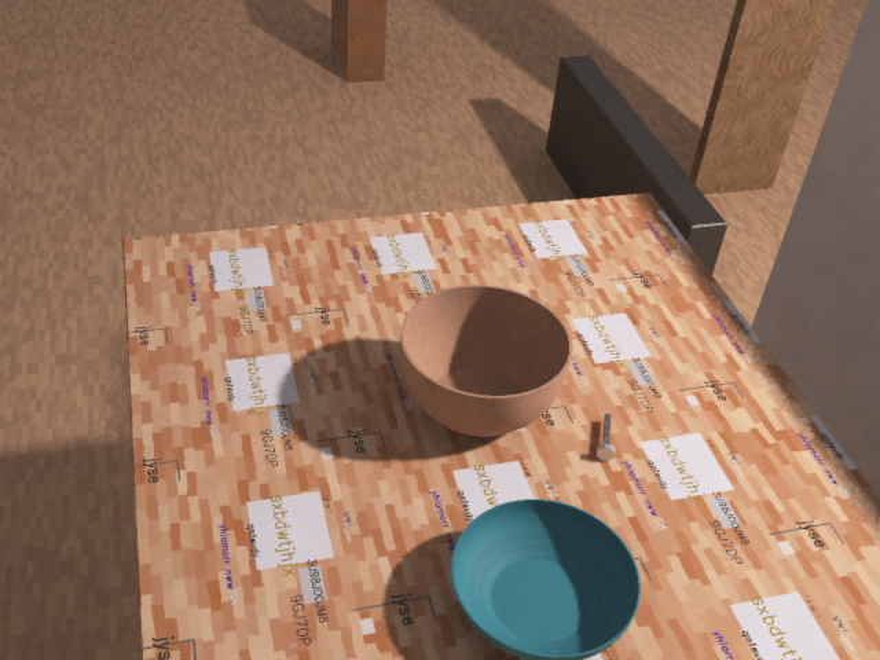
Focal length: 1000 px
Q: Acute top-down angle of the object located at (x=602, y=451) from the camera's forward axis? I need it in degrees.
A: 6
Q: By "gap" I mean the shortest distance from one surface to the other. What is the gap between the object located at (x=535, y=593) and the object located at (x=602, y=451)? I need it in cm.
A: 11
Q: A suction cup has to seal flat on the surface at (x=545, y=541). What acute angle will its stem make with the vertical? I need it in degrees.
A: 31
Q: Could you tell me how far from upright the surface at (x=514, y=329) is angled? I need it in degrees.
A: 17
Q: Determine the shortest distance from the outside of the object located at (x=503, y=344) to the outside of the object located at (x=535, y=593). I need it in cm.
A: 9
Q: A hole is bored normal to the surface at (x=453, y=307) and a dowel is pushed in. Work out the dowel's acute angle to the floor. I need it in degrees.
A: 6
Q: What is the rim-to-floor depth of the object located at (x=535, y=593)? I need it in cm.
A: 4
